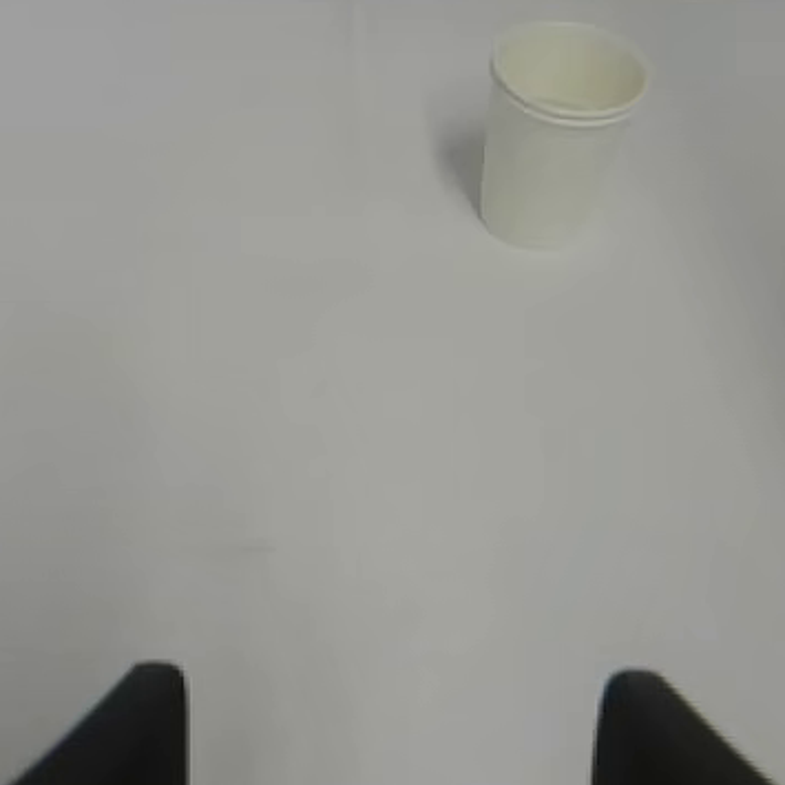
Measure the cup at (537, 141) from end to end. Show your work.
Physical size ≈ 10.4 cm
Edge pixels: (496, 235), (589, 24)
Apparent size = sqrt((589 - 496)^2 + (235 - 24)^2) = 231 px
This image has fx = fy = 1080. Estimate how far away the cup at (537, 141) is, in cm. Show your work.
Distance from the camera = focal length * physical size / apparent size = 1080 * 10.4 / 231 = 48.6 cm
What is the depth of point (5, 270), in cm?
49.0
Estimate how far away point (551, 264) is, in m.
0.53
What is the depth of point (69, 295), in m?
0.48
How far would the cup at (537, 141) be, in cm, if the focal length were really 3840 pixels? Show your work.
Distance from the camera = focal length * physical size / apparent size = 3840 * 10.4 / 231 = 172.9 cm
